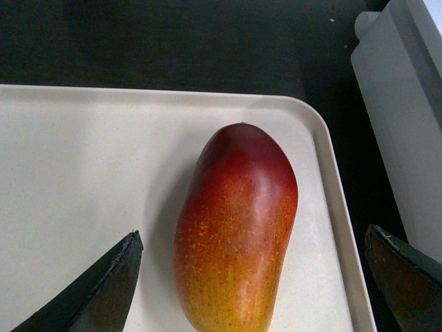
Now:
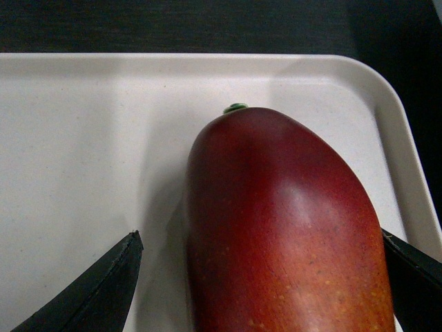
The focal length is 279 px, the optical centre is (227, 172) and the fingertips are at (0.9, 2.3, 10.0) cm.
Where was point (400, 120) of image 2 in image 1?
[326, 140]
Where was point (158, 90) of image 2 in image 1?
[170, 114]
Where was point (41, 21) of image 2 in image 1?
[94, 68]
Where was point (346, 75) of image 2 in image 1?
[294, 109]
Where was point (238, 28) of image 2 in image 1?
[224, 76]
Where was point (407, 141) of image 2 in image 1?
[329, 153]
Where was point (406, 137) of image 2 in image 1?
[329, 151]
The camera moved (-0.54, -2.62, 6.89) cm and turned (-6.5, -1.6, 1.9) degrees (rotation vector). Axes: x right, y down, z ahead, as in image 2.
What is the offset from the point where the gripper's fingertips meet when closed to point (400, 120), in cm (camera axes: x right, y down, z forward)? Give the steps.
Match in image 1: (326, 140)
Lens distortion: small
Without the rotation = (326, 140) rotated by (6.5, 1.6, -1.9) degrees = (335, 103)
Parallax in x = 335 - 400 = -65 px
Pixels from centre = 335 - 227 = 108 px
Depth = (focal length * move right - pixels from centre * move ahead) / parallax = (279 * (-0.54) - 108 * 6.89) / (-65) = (-150.66 - 744.12) / (-65) = -894.78 / (-65) = 13.8 cm
Right of the camera = (x - centre x) * depth / focal length = (400 - 227) * 13.8 / 279 = 8.6 cm
Down from the camera = (y - centre y) * depth / focal length = (120 - 172) * 13.8 / 279 = -2.6 cm
From the fingertips = (right, down, depth) - fingertips = (8.6, -2.6, 13.8) - (0.9, 2.3, 10.0) = (7.7, -4.9, 3.8) cm
Between the fingers? no
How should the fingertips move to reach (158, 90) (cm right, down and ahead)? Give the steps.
Match in image 1: (170, 114)
Lens distortion: small
Without the rotation = (170, 114) rotated by (6.5, 1.6, -1.9) degrees = (174, 82)
Parallax in x = 174 - 158 = 16 px
Pixels from centre = 174 - 227 = -53 px
Depth = (focal length * move right - pixels from centre * move ahead) / parallax = (279 * (-0.54) - (-53) * 6.89) / 16 = (-150.66 - (-365.17)) / 16 = 214.51 / 16 = 13.4 cm
Right of the camera = (x - centre x) * depth / focal length = (158 - 227) * 13.4 / 279 = -3.3 cm
Down from the camera = (y - centre y) * depth / focal length = (90 - 172) * 13.4 / 279 = -3.9 cm
From the fingertips = (right, down, depth) - fingertips = (-3.3, -3.9, 13.4) - (0.9, 2.3, 10.0) = (-4.2, -6.2, 3.4) cm
Between the fingers? no
